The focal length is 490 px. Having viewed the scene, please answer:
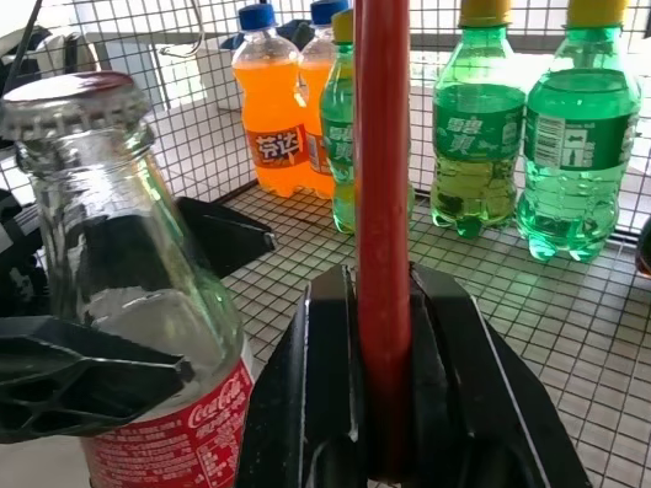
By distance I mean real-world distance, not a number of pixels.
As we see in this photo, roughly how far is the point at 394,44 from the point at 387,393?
0.046 metres

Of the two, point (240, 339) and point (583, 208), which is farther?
point (583, 208)

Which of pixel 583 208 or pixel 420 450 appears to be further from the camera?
pixel 583 208

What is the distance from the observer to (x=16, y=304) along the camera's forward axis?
0.464 ft

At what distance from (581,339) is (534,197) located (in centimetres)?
9.5

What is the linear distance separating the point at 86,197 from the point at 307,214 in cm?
30.2

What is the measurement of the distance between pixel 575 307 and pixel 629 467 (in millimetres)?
103

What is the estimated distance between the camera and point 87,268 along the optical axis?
4.70 inches

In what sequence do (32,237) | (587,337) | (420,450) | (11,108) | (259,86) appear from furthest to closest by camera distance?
(259,86)
(587,337)
(32,237)
(11,108)
(420,450)

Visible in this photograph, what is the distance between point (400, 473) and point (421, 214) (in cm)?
33.8

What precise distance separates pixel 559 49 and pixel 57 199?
0.285 m

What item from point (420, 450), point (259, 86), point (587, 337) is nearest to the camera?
point (420, 450)

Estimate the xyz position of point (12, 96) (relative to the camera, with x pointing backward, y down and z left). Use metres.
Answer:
(-0.115, -0.036, 0.075)

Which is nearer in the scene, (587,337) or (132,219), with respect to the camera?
(132,219)

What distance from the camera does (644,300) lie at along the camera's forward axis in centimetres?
28.4

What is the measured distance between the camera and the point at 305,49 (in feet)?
1.249

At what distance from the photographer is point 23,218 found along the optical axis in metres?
0.144

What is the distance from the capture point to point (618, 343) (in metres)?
0.259

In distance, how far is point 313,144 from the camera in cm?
39.9

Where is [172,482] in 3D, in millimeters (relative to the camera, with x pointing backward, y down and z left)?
(-132, 65, 41)

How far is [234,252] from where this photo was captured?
0.167 m

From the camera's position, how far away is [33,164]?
0.113 metres

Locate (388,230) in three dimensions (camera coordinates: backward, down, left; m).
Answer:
(-0.062, -0.002, -0.008)
